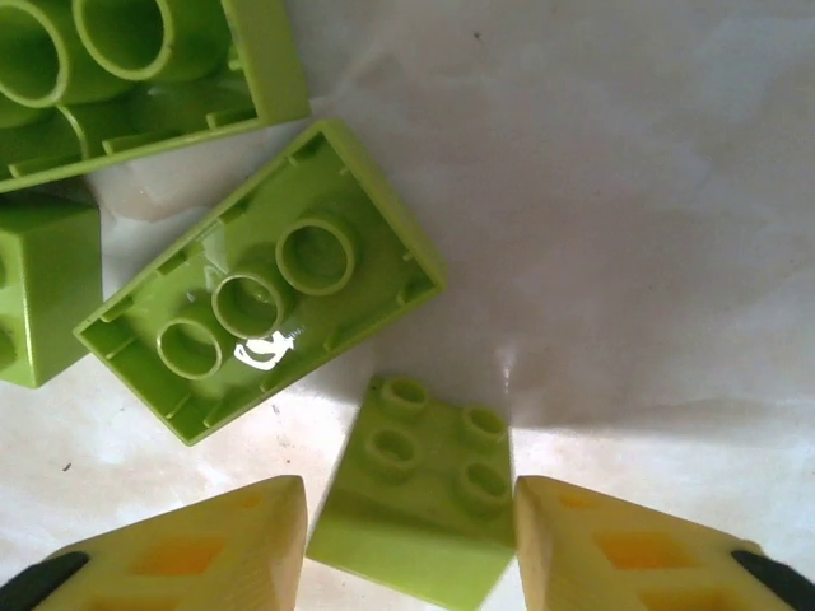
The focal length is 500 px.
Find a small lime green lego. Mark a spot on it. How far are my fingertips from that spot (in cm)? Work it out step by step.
Where the fingertips would meet: at (411, 500), depth: about 9.3 cm
Small lime green lego: at (49, 232), depth: about 8.6 cm
Forward = object depth - fingertip depth = 8.6 - 9.3 = -0.7 cm
Right of the fingertips: about -6.3 cm
Down from the fingertips: about -4.9 cm
Straight-line distance = sqrt(forward^2 + right^2 + down^2) = sqrt((-0.7)^2 + (-6.3)^2 + (-4.9)^2) = 8.0 cm
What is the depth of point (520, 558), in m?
0.090
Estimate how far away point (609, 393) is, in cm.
9.9
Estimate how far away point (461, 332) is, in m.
0.097
